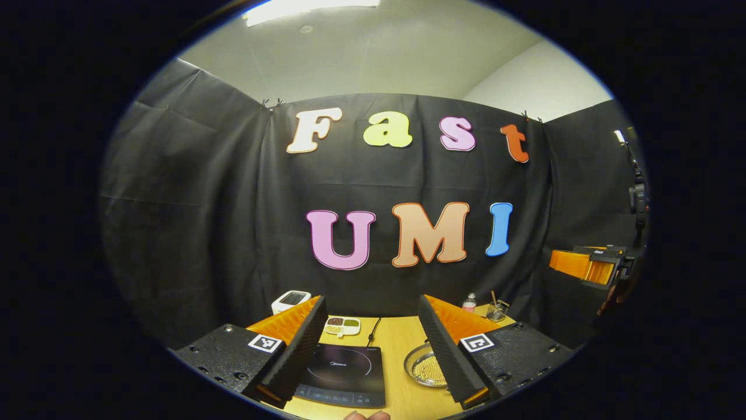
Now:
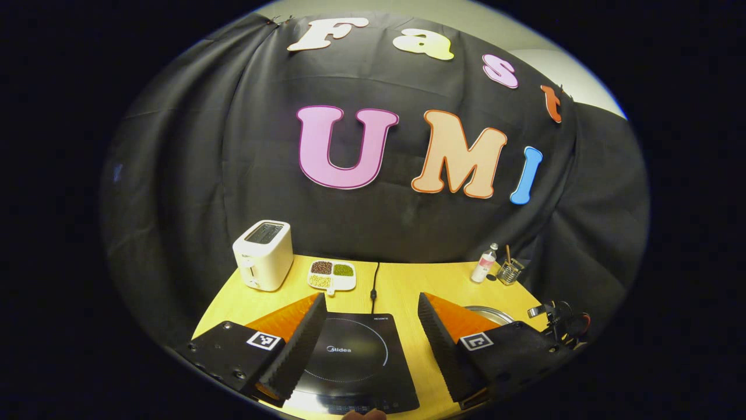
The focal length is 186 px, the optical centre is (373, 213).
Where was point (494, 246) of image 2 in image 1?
[472, 295]
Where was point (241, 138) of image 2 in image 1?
[269, 232]
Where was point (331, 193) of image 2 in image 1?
[338, 272]
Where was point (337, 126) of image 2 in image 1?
[335, 226]
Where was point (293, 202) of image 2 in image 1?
[311, 278]
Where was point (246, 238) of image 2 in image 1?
[279, 301]
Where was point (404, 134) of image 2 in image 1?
[381, 227]
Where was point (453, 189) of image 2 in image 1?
[427, 260]
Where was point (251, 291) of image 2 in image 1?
hidden
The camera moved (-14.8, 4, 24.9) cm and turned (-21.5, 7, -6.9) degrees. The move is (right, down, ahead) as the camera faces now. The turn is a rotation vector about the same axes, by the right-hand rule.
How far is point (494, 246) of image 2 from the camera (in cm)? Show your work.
Match in image 1: (472, 295)
Lens distortion: too large to triangulate
Estimated depth ≈ 59.1 cm
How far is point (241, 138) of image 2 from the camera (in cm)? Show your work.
Match in image 1: (269, 232)
Lens distortion: too large to triangulate
Estimated depth ≈ 48.4 cm
